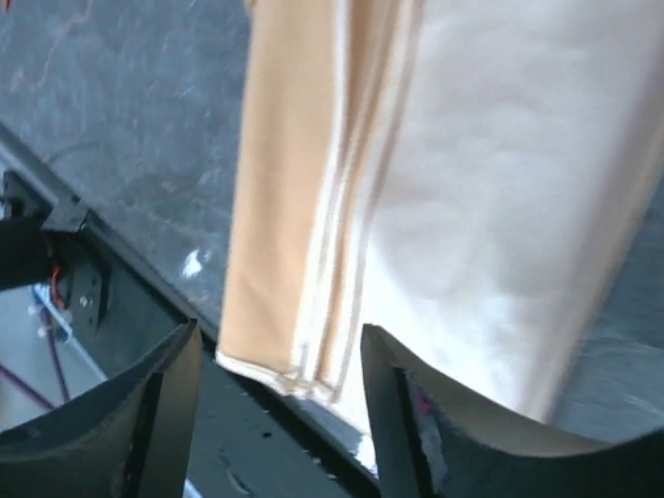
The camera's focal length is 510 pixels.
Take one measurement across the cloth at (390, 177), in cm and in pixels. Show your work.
Real size: about 17.2 cm
Edges: (239, 165), (647, 199)
Size in the image = sqrt((647 - 239)^2 + (199 - 165)^2) = 409 px
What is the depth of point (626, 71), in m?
0.151
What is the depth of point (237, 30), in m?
0.258
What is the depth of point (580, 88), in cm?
16.0
